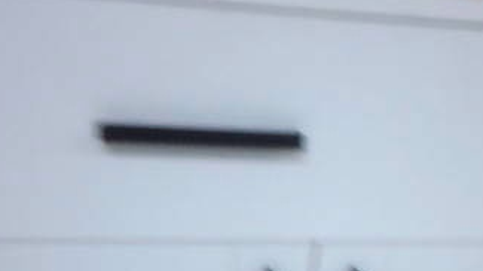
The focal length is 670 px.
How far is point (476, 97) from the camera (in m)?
0.532
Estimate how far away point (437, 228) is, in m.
0.591
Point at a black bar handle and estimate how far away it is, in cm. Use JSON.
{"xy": [112, 131], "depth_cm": 48.2}
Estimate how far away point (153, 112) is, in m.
0.491
